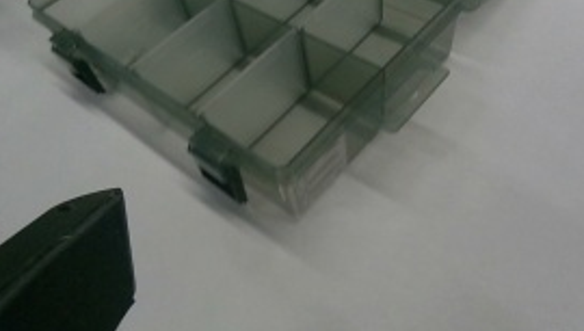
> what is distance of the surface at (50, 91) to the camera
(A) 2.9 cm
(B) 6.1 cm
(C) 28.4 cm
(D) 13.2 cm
(C)
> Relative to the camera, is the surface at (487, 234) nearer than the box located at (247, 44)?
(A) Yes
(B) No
(A)
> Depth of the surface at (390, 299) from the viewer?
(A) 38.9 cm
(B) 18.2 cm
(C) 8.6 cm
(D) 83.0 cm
(B)
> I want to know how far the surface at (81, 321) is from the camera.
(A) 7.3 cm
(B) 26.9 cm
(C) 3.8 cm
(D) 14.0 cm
(A)
